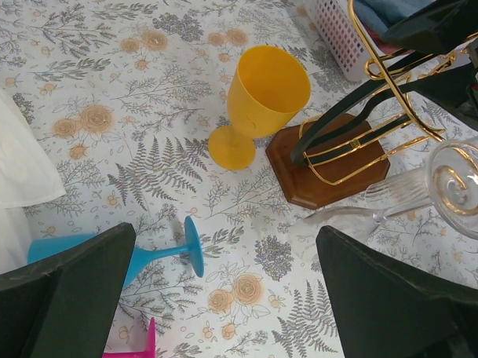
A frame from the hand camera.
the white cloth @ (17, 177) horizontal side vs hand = left
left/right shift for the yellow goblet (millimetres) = 54 right
